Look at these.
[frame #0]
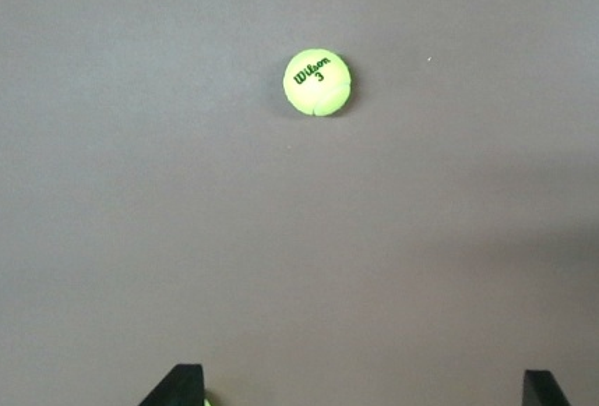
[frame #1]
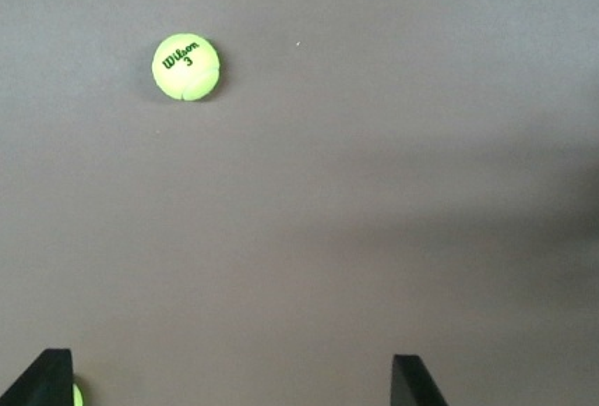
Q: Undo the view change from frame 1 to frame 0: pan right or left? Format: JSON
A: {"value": "right"}
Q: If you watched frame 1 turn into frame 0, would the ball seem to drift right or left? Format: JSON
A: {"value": "right"}
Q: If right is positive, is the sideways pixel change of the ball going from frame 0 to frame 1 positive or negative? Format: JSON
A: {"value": "negative"}
